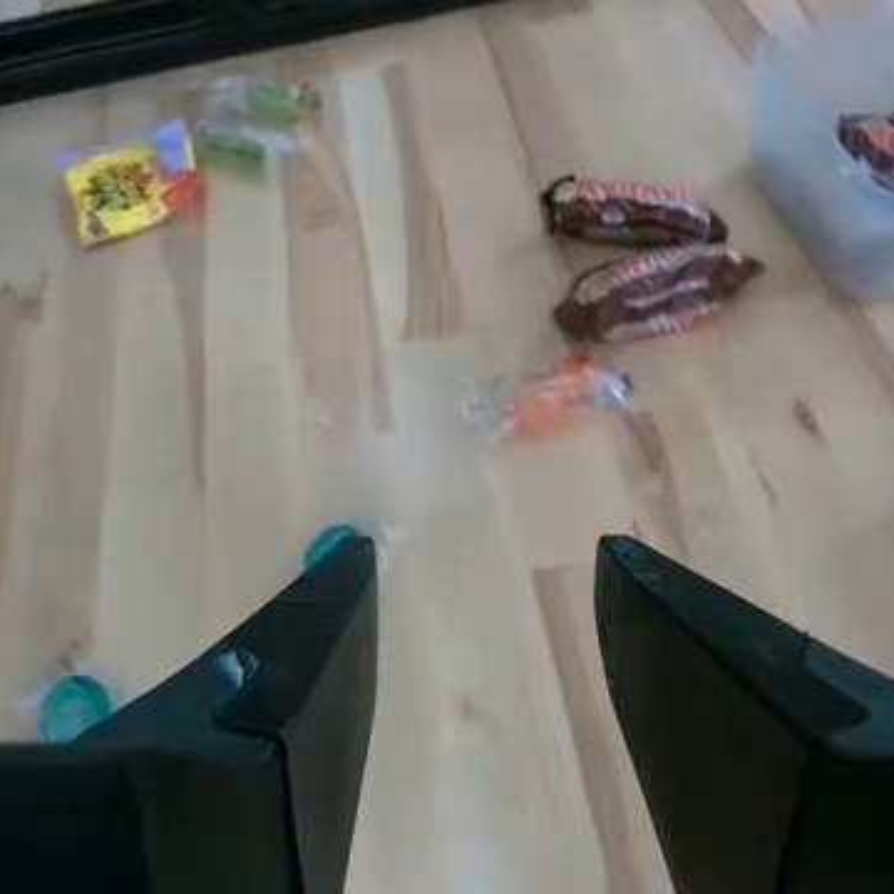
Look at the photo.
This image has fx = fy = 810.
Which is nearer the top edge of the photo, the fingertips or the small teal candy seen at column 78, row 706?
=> the fingertips
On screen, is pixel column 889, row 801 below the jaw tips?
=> yes
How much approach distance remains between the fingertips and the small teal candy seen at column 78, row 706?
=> 5.8 inches
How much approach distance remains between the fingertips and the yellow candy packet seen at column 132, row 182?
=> 15.9 inches
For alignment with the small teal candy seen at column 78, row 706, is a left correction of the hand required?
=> yes
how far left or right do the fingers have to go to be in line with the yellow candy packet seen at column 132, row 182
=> left by 7.5 inches
